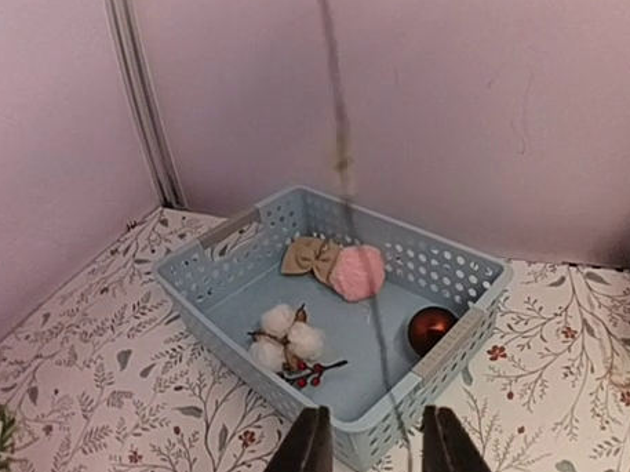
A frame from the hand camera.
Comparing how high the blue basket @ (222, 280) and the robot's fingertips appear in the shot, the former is higher.
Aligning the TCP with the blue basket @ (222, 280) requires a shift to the left.
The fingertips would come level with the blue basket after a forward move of 0.345 metres.
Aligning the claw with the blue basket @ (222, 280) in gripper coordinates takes 0.174 metres to the left and 0.222 metres down.
